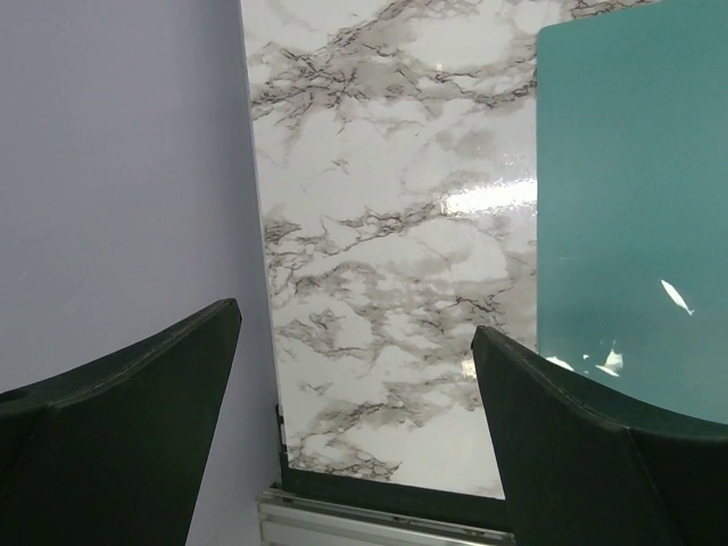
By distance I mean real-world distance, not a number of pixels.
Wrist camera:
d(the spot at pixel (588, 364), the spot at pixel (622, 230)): 9.5 cm
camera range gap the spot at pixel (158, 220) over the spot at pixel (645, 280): 5.8 cm
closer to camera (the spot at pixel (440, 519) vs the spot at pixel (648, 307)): The spot at pixel (648, 307)
